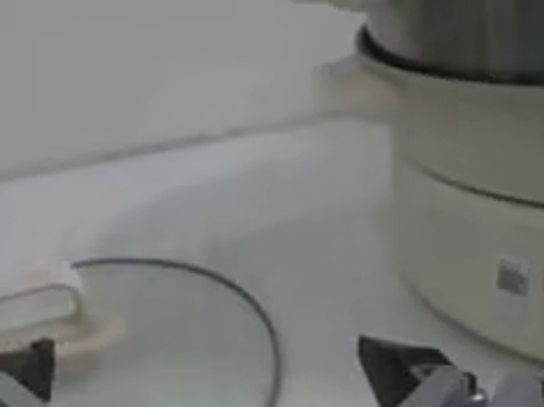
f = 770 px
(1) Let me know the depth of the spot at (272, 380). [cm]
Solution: In camera coordinates, the spot at (272, 380) has a depth of 40.5 centimeters.
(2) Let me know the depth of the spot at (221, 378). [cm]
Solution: In camera coordinates, the spot at (221, 378) has a depth of 41.2 centimeters.
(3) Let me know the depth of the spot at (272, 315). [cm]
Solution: In camera coordinates, the spot at (272, 315) has a depth of 46.5 centimeters.
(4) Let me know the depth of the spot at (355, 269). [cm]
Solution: In camera coordinates, the spot at (355, 269) has a depth of 50.6 centimeters.
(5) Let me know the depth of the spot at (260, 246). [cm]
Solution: In camera coordinates, the spot at (260, 246) has a depth of 55.3 centimeters.
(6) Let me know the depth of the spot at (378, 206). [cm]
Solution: In camera coordinates, the spot at (378, 206) has a depth of 58.7 centimeters.
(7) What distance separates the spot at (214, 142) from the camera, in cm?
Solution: The spot at (214, 142) sits 78.4 centimeters from the camera.
